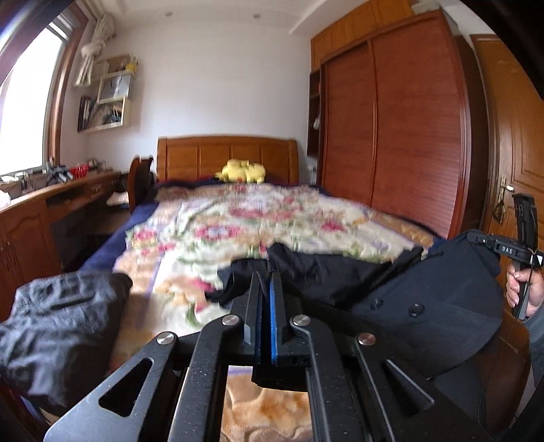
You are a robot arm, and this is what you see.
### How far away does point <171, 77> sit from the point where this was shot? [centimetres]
roughly 156 centimeters

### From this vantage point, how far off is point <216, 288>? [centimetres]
roughly 49 centimeters

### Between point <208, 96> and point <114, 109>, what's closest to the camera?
point <114, 109>

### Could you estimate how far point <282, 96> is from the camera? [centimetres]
roughly 198 centimeters

